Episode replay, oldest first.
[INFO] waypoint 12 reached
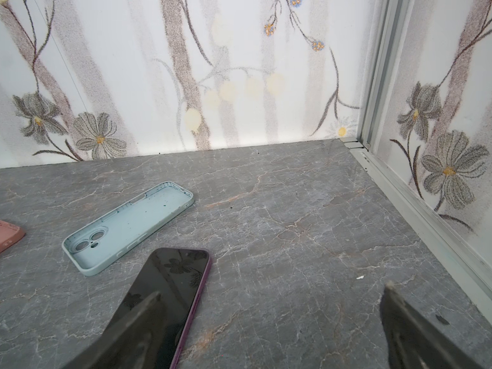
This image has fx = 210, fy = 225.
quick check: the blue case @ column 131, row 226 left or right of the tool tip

My answer: left.

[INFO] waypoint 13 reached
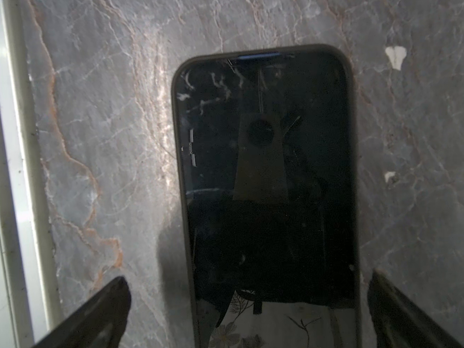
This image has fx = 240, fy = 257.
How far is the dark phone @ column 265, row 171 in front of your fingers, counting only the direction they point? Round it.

3 centimetres or so.

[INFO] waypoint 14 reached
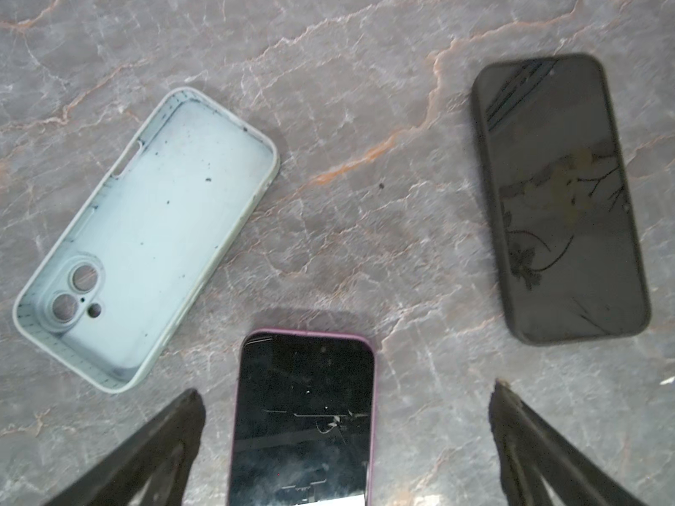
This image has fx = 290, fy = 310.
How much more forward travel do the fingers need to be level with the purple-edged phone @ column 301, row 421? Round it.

Around 3 centimetres forward.

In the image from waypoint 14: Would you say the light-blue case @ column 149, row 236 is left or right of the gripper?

The answer is left.

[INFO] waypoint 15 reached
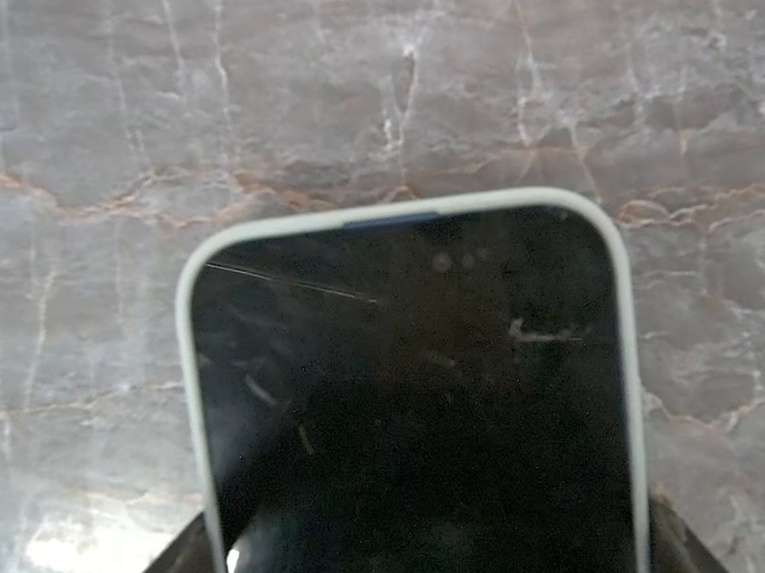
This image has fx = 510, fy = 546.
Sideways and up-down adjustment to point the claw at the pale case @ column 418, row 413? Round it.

Correction is 0 centimetres left and 3 centimetres up.

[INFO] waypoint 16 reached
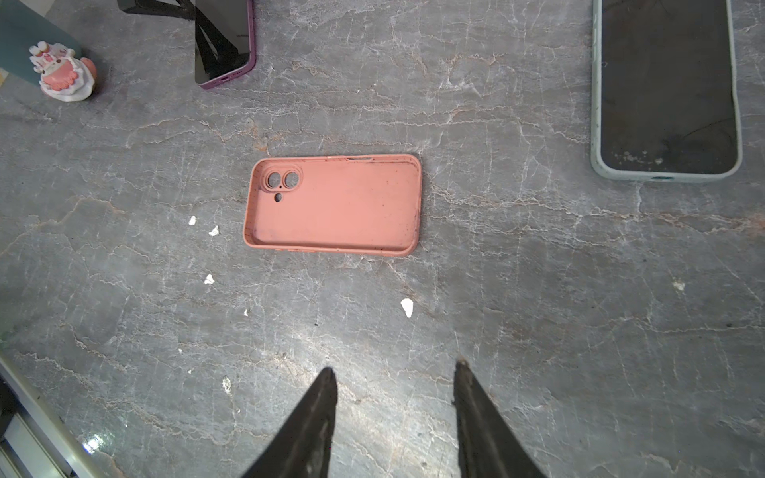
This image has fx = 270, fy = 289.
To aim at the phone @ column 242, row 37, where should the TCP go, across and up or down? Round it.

Go 16 centimetres left and 13 centimetres up.

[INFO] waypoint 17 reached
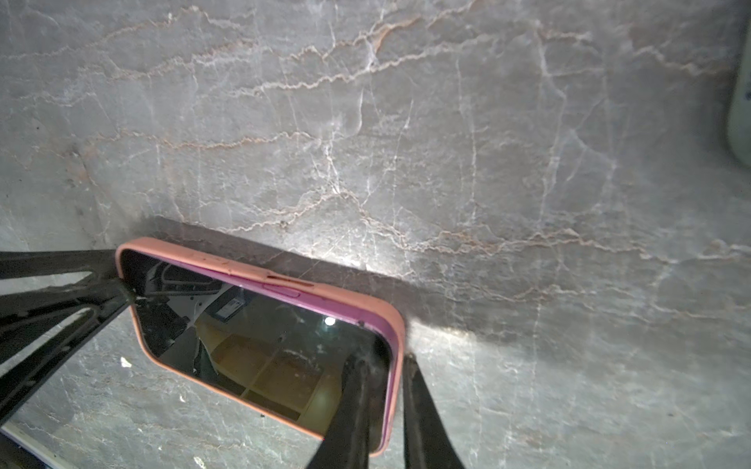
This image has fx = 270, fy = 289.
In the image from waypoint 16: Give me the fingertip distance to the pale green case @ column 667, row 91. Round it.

approx 24 centimetres

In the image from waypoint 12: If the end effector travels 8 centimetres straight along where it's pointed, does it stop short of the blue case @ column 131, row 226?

Yes

